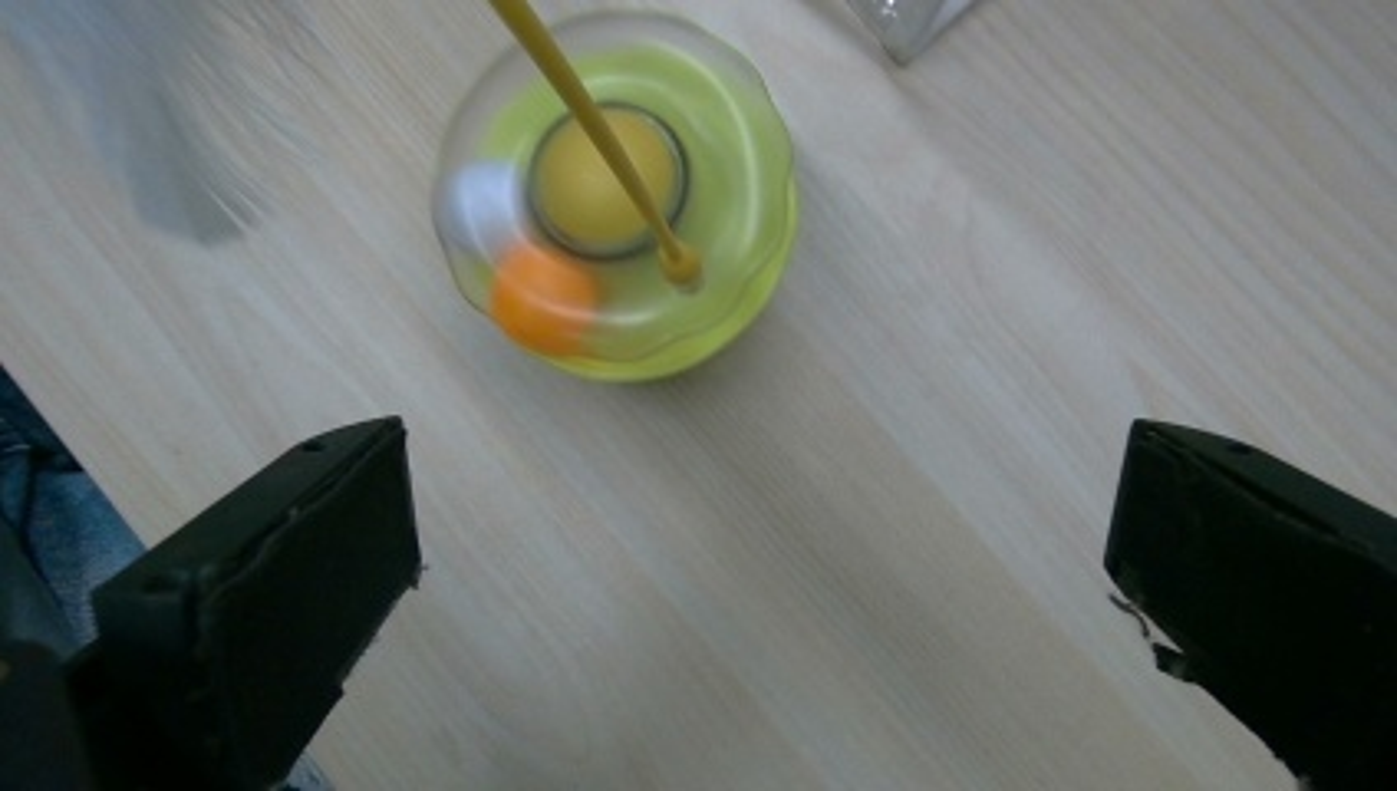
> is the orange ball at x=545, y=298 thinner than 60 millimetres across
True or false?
True
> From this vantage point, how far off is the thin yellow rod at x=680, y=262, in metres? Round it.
Maybe 0.16 metres.
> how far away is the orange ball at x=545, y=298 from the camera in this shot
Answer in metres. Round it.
I'd say 0.16 metres.
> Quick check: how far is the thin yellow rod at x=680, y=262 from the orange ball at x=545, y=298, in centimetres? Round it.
About 3 centimetres, straight-line.
